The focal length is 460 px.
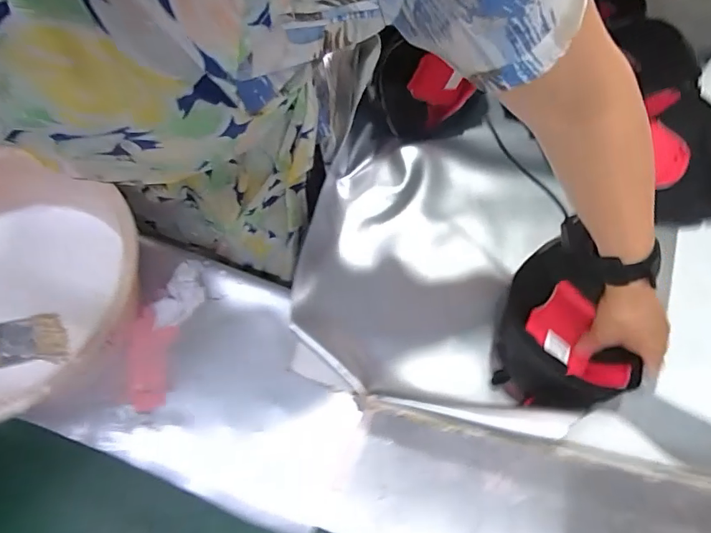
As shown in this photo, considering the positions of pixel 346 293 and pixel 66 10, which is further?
pixel 346 293

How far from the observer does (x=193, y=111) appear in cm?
28.7

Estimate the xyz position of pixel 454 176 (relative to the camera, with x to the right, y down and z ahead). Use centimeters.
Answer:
(14.3, -13.0, 67.0)

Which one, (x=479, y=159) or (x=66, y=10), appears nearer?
(x=66, y=10)

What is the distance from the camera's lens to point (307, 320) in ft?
1.881

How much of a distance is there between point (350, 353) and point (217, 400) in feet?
0.548

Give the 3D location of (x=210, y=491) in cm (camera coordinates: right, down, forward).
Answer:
(-16.5, 25.7, 52.8)

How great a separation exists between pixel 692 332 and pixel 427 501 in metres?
0.433

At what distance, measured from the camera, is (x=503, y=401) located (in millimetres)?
561

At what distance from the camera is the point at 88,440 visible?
21.00 inches

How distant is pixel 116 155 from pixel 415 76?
41.5 cm

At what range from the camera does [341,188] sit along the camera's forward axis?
649mm

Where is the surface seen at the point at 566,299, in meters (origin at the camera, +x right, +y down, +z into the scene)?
(0.265, 0.041, 0.579)

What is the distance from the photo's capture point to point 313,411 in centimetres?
55.1

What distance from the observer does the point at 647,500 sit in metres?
0.522

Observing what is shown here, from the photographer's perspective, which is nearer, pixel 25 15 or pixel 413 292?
pixel 25 15

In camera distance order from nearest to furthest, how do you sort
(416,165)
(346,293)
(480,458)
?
(480,458) < (346,293) < (416,165)

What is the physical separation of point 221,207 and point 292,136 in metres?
0.149

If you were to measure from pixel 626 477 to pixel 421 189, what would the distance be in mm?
437

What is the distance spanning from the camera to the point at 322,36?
10.93 inches

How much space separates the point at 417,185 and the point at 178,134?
420mm

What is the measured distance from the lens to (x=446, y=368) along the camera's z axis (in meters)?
0.579

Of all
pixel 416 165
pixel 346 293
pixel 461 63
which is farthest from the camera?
pixel 416 165
